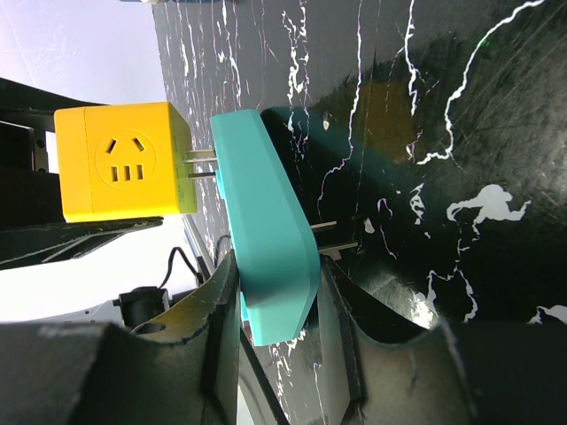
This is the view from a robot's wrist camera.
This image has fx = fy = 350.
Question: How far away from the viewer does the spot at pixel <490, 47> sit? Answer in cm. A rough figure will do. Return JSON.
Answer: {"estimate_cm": 8}

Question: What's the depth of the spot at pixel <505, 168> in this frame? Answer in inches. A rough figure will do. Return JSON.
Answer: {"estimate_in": 3}

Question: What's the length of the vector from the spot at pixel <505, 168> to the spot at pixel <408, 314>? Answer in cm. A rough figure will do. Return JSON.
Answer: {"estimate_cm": 7}

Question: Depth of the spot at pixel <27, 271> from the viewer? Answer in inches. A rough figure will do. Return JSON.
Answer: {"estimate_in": 28}

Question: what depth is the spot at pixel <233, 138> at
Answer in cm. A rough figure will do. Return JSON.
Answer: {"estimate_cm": 19}

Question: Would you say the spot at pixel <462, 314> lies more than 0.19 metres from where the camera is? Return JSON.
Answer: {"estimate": false}

